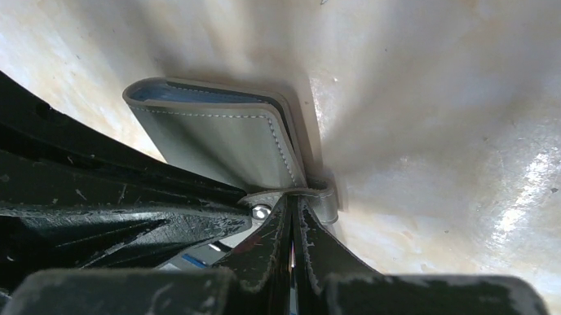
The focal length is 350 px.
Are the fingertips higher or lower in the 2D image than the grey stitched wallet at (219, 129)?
lower
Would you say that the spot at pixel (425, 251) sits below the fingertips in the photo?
yes
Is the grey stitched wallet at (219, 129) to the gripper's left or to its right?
left
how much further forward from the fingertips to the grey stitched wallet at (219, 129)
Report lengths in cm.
1.3
